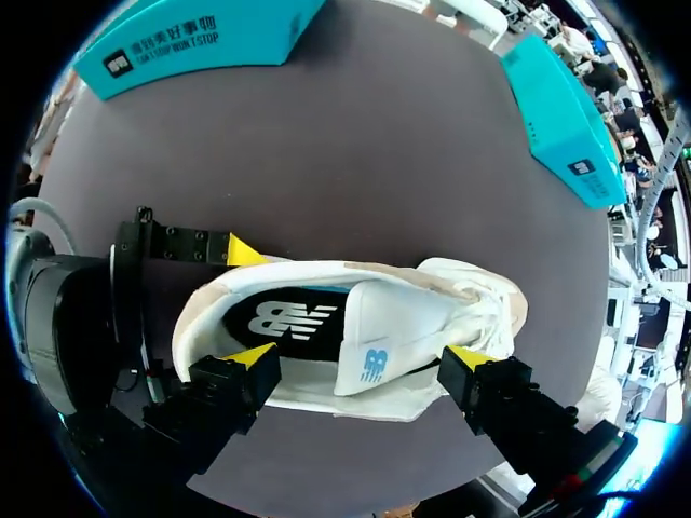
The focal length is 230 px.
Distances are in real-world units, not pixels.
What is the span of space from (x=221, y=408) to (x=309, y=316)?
0.321 ft

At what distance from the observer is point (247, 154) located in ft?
0.577

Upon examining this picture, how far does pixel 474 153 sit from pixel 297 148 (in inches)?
8.54

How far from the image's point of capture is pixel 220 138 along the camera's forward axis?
16.7 centimetres

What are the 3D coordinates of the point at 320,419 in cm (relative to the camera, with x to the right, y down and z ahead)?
(-4.2, 15.8, 19.2)

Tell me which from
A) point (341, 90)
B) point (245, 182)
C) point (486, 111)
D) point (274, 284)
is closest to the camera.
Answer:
point (274, 284)

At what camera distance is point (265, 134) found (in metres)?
0.179

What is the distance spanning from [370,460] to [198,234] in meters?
0.299

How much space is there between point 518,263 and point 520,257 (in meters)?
0.011

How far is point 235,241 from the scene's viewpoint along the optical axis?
0.408 ft

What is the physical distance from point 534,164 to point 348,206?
1.161 feet

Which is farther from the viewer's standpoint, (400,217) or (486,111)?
(486,111)

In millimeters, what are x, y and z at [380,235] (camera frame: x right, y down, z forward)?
(18, -27, 209)

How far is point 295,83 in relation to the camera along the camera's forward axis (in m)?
0.185

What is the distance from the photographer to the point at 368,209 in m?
0.206

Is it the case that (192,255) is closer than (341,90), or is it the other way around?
(192,255)

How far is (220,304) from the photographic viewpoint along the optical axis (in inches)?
3.41

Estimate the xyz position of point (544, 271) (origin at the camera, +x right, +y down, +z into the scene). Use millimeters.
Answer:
(301, 10, 284)

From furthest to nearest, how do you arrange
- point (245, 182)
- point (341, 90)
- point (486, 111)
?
point (486, 111) → point (341, 90) → point (245, 182)

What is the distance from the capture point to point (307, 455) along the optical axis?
0.610 ft

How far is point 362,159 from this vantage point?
204 mm

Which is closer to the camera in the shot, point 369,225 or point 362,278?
point 362,278

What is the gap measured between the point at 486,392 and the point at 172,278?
0.792 ft
